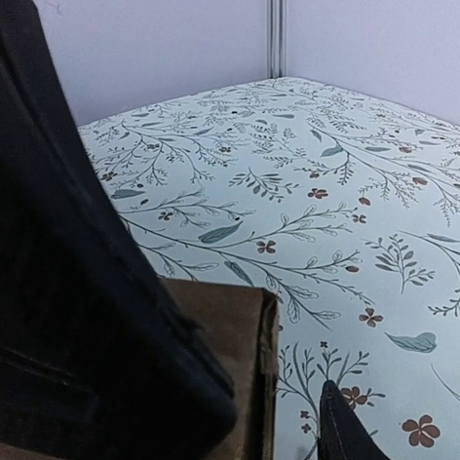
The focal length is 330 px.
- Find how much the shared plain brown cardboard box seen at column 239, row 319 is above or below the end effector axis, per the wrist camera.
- You need 0.043 metres up.
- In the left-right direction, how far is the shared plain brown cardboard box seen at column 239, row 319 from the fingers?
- 0.009 metres left, approximately.
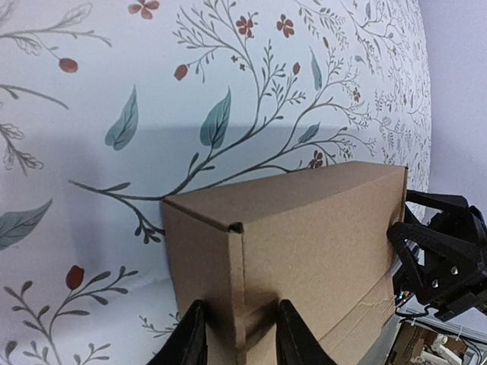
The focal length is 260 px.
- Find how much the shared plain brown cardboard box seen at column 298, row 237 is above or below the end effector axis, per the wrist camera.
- You need 0.027 metres up.
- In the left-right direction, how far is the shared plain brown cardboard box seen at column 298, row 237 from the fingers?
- 0.021 metres right, approximately.
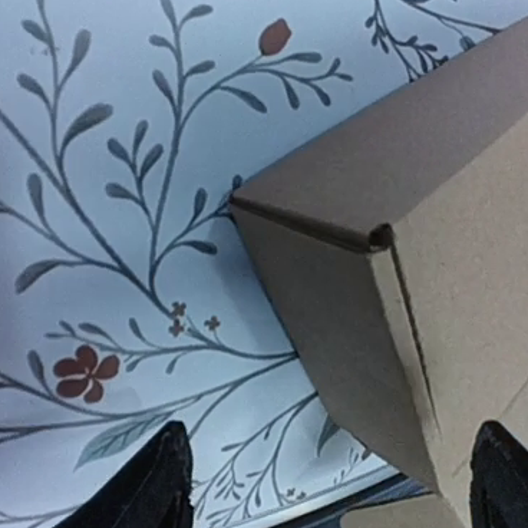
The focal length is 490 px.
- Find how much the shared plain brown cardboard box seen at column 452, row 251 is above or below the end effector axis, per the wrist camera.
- You need 0.033 metres up.
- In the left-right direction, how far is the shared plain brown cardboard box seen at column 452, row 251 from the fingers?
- 0.025 metres right, approximately.
